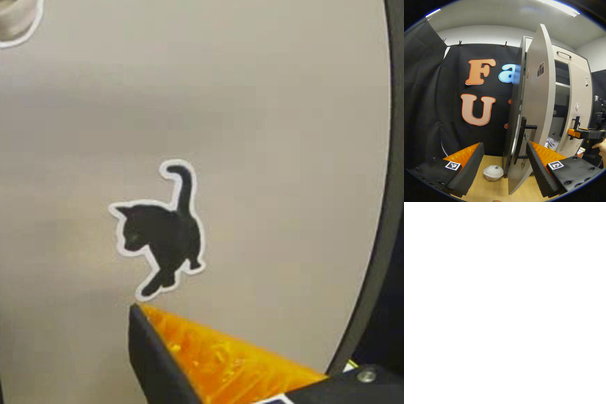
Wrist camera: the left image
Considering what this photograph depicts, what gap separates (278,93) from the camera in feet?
0.560

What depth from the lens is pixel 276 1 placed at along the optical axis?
15.8cm

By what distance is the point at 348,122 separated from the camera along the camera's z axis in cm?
19.5

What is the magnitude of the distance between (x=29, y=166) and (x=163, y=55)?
0.203 ft

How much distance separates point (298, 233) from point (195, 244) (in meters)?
0.054

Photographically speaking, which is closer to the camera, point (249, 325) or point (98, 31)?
point (98, 31)

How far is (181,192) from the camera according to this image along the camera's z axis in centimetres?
16.3

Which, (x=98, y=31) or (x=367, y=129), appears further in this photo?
(x=367, y=129)

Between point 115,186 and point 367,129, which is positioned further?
point 367,129

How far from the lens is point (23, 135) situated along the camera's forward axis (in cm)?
12.8

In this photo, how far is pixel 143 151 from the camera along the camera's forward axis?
0.150 metres

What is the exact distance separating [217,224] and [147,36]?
0.085 meters

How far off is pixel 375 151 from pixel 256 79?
0.285ft

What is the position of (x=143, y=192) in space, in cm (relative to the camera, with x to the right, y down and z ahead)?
(-2.1, -0.4, 15.5)

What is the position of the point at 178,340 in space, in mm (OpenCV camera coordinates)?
(-4, 52, 143)

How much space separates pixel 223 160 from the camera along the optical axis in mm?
168

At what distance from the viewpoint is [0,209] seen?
13.2 cm

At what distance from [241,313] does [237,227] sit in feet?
0.167

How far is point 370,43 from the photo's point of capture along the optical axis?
0.625ft

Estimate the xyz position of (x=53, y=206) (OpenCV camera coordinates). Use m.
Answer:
(-0.049, 0.002, 0.141)

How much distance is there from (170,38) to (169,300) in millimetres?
114
